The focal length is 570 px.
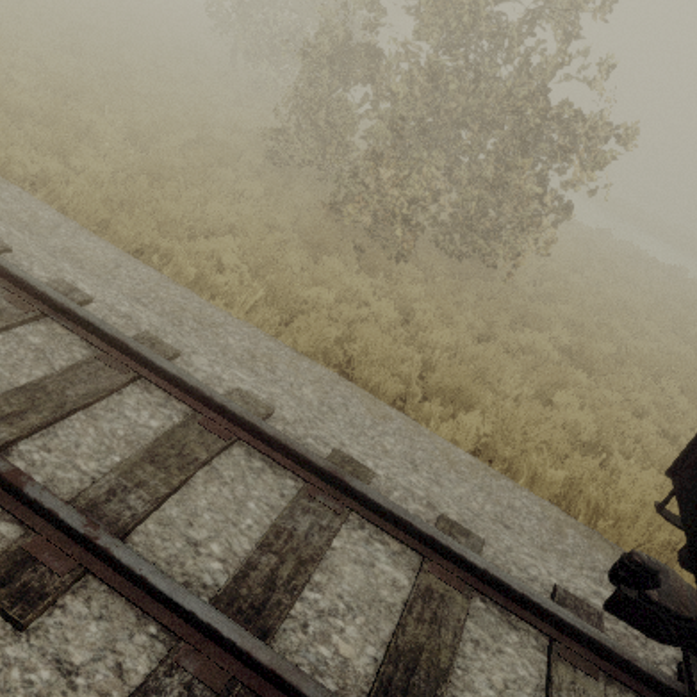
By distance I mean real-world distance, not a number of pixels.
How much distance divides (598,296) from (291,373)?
1087 centimetres

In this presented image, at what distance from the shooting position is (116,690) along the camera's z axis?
294 centimetres

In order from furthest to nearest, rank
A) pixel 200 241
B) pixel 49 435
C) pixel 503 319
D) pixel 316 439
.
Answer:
pixel 503 319, pixel 200 241, pixel 316 439, pixel 49 435

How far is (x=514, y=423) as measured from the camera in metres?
7.07

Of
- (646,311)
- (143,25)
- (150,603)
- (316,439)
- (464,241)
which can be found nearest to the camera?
(150,603)

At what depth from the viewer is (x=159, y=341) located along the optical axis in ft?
17.5

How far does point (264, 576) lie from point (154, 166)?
795cm

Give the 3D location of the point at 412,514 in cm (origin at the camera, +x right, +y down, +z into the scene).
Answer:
(49, 124, 440)

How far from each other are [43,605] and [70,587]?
179 millimetres

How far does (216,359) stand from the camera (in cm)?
558

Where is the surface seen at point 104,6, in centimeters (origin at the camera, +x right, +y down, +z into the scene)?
(-1056, -1490, 2419)

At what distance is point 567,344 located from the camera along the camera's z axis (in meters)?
11.3

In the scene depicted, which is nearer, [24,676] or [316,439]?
[24,676]

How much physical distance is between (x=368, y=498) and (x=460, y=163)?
9057 mm

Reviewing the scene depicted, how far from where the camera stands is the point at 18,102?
9963 millimetres

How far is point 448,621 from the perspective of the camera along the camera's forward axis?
3.94 m

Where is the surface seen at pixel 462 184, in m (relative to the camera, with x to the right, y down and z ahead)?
(2.27, -3.27, 11.01)

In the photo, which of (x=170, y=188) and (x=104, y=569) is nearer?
(x=104, y=569)

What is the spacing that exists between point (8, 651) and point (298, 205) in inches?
377

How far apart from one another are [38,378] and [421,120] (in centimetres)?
871

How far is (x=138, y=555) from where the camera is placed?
330 centimetres

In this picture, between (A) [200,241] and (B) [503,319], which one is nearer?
(A) [200,241]

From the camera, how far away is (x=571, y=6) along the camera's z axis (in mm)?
10351
